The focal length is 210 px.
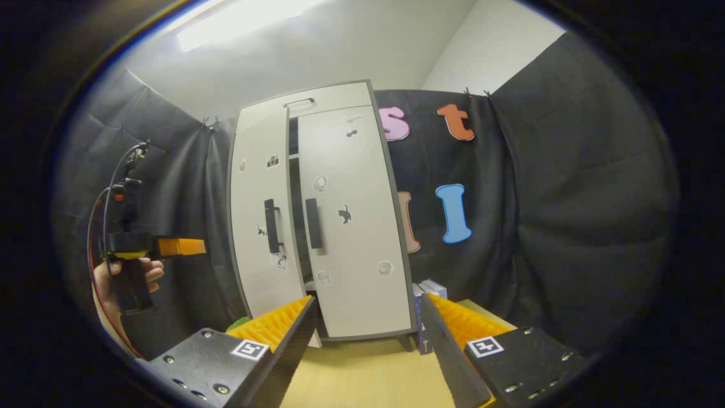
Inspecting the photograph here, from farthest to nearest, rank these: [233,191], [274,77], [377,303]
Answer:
[274,77] → [233,191] → [377,303]

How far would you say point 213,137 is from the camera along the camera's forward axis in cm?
86.9

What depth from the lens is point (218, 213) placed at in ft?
2.58

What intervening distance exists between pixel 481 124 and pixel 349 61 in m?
1.56

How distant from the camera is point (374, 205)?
1.793ft

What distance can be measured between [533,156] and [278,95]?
127.5 centimetres

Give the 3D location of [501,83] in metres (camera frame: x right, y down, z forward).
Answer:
(0.893, -0.916, 0.858)

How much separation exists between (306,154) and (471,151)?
871 mm

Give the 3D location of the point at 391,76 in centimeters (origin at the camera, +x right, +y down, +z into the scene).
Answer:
(32.3, -169.3, 192.3)

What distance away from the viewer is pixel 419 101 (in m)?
1.02

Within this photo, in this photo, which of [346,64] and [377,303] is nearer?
[377,303]

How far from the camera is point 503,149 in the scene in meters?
0.94

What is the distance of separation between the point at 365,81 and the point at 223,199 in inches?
33.92

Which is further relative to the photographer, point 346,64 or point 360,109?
point 346,64

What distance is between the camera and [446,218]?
93.2cm

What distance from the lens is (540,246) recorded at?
0.75 meters

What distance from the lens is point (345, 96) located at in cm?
66.0

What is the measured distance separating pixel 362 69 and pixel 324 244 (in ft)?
7.18

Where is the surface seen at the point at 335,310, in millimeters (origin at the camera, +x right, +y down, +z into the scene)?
(-77, 333, 489)

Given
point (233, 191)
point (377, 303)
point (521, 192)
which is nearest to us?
point (377, 303)

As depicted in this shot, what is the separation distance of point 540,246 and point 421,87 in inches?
94.42

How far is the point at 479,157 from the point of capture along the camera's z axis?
962 millimetres

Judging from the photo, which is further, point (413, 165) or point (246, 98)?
point (246, 98)
